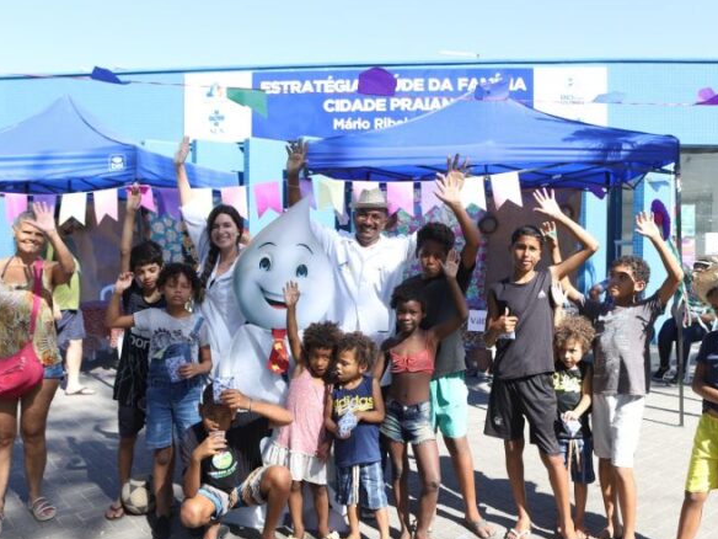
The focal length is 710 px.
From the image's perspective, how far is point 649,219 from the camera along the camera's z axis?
3.54 metres

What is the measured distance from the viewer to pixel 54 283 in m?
3.81

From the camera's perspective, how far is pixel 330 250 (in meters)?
3.81

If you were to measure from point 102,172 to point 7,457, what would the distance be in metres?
4.01

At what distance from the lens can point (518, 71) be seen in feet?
35.4

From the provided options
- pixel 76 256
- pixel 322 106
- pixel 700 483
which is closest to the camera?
pixel 700 483

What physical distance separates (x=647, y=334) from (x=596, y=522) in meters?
1.09

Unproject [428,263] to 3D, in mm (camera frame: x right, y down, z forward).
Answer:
(352, -28, 3571)

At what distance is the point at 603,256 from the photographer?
10.0 m

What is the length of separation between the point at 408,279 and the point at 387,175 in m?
3.34

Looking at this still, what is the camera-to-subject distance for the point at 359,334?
346 centimetres

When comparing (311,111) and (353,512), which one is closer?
(353,512)

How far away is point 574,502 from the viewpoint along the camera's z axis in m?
3.92

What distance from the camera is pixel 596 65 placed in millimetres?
10532

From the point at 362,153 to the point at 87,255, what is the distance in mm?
5462

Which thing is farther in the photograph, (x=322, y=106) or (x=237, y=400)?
(x=322, y=106)

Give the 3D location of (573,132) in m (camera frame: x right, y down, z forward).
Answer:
(1.79, -1.14, 5.84)

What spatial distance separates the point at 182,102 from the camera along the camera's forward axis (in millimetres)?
11720

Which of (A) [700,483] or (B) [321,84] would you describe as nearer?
(A) [700,483]

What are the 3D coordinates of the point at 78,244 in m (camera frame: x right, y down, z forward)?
(-3.77, -0.34, 9.68)

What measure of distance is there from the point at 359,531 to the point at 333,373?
3.03 feet

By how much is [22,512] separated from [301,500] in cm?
168

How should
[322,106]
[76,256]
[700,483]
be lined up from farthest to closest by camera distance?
[322,106]
[76,256]
[700,483]
